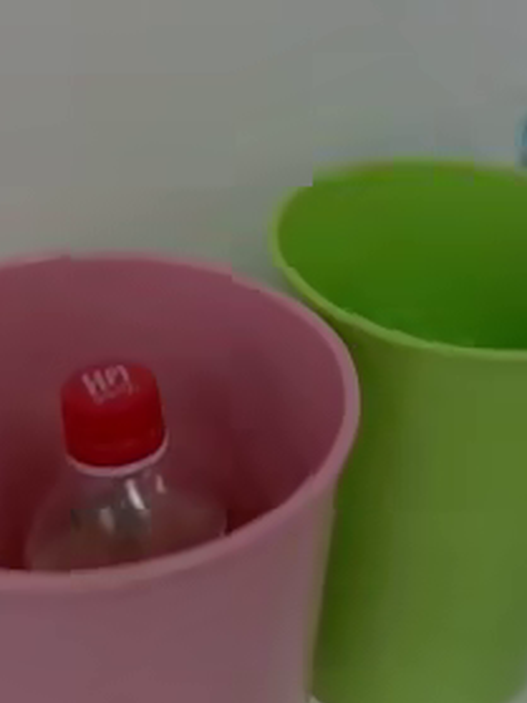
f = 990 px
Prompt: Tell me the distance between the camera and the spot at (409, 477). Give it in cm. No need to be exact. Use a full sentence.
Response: Measured from the camera, the spot at (409, 477) is 37 cm away.

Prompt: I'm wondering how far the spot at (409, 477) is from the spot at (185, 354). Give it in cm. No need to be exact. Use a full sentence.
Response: A straight line from the spot at (185, 354) to the spot at (409, 477) would be 10 cm long.

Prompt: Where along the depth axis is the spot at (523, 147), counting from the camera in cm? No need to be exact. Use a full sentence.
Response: The spot at (523, 147) appears at a camera distance of 49 cm.

